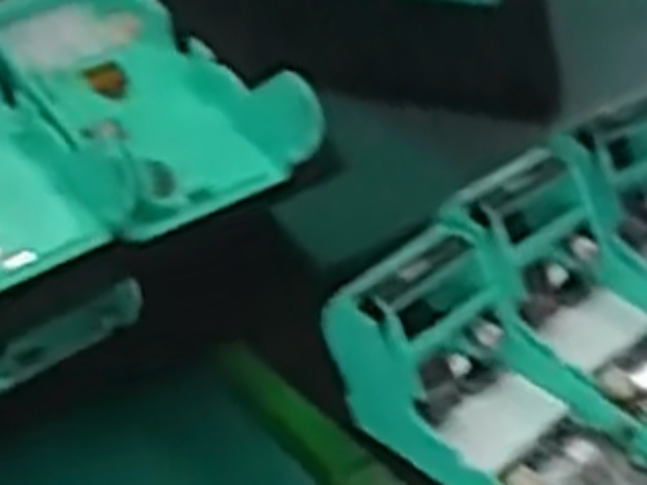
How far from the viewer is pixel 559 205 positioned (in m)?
0.639

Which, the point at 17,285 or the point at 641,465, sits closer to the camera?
the point at 17,285

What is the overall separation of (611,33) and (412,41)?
0.153 m

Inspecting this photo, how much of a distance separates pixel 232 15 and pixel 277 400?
1.220 feet

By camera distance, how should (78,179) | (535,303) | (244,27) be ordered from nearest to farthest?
(78,179)
(535,303)
(244,27)

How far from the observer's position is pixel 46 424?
574 mm

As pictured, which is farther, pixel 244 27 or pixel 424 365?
pixel 244 27

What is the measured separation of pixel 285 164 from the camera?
0.552 meters

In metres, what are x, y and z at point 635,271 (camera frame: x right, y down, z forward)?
(0.157, 0.015, 0.703)

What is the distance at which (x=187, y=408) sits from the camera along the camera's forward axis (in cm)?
58.6

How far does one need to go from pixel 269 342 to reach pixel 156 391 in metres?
0.070

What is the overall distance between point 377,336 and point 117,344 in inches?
4.81

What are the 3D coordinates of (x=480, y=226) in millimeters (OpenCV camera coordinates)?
(69, -7, 616)

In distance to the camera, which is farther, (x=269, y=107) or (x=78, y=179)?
(x=269, y=107)

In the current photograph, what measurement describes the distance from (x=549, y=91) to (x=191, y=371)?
21.82 inches

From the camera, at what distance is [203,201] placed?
0.559m

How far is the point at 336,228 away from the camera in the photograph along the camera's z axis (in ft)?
2.121

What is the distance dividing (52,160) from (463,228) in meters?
0.185

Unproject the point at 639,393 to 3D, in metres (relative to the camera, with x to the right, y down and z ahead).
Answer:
(0.139, 0.067, 0.614)

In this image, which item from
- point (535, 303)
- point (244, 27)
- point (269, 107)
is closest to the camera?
point (269, 107)

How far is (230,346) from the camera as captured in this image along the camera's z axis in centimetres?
61.8

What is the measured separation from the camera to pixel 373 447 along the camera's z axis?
57.9 centimetres

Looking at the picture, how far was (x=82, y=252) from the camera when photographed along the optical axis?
537mm
